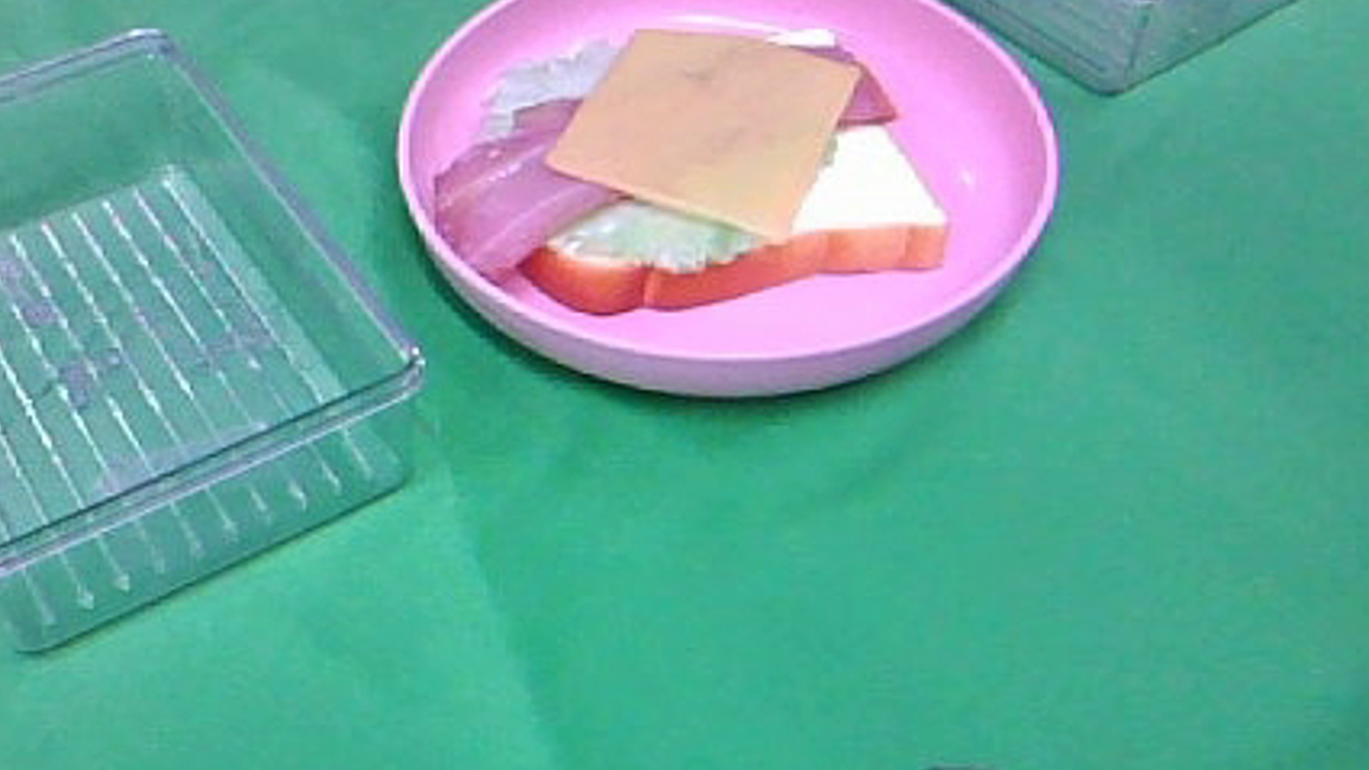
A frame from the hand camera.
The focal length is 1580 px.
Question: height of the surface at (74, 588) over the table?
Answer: 1.6 cm

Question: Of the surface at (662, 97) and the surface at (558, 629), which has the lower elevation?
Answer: the surface at (558, 629)

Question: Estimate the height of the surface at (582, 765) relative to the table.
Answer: 0.0 cm

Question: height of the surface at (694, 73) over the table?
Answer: 3.2 cm

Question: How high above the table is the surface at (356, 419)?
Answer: 3.6 cm

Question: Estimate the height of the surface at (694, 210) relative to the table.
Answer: 2.8 cm

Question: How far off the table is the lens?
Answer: 35.4 cm

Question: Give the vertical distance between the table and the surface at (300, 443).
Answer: 3.7 cm

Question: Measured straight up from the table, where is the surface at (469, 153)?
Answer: 2.1 cm

